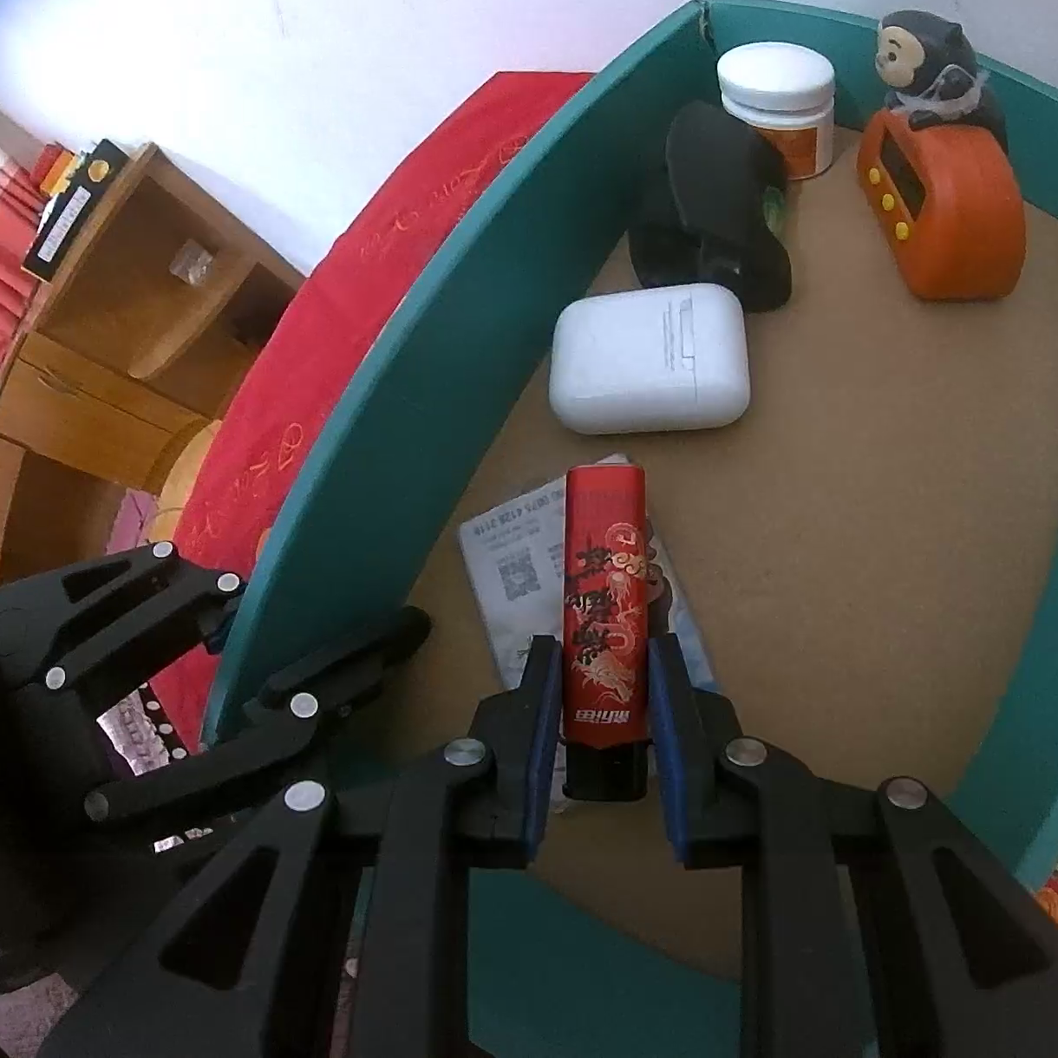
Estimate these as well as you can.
<question>Does this frame include the red lighter?</question>
<answer>yep</answer>
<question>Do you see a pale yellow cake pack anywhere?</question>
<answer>nope</answer>
